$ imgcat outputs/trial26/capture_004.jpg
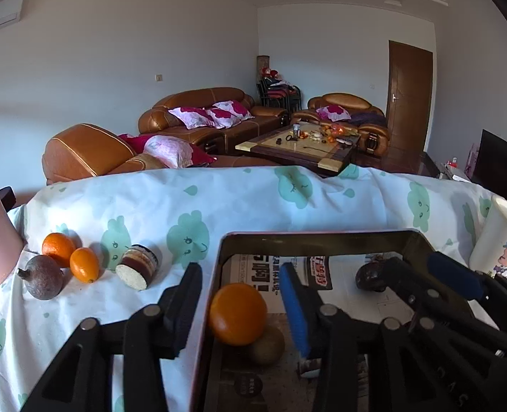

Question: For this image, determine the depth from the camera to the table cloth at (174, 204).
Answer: approx. 0.218 m

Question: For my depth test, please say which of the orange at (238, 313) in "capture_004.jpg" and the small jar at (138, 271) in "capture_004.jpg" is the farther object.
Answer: the small jar

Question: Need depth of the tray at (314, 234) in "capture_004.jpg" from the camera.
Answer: approx. 0.184 m

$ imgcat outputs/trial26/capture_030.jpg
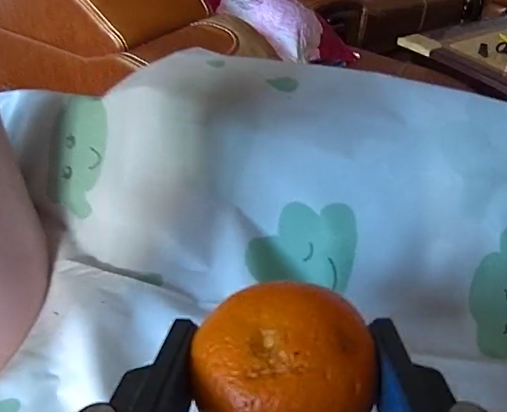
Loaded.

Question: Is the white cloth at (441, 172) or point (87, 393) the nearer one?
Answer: point (87, 393)

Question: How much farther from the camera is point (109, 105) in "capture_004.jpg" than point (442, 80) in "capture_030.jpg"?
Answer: 0.487 m

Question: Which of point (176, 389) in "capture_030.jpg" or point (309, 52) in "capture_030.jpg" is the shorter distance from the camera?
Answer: point (176, 389) in "capture_030.jpg"

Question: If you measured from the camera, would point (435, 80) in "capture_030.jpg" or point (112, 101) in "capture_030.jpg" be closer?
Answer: point (112, 101) in "capture_030.jpg"

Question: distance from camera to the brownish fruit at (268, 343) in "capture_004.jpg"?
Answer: approx. 0.121 m

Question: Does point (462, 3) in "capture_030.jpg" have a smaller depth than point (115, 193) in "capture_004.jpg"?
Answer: no

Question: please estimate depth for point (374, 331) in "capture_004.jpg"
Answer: approx. 0.066 m

